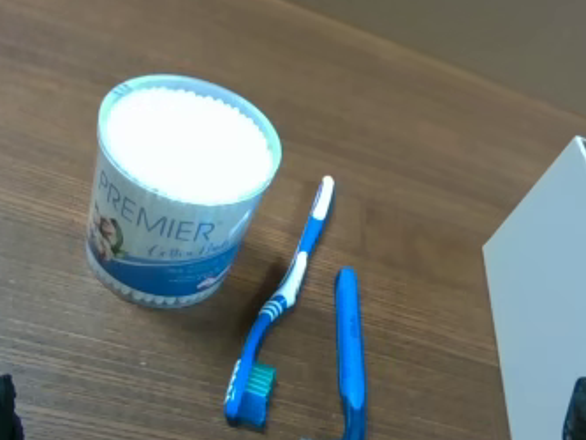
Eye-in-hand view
Prompt: To drag the container located at column 162, row 238 toward the centre of the photo, which way should it be pulled, left or right?
[a] left
[b] right
Response: [b] right

Prompt: In standard image coordinates, is the x value of the container located at column 162, row 238 less than half the image width?
[a] yes
[b] no
Response: [a] yes

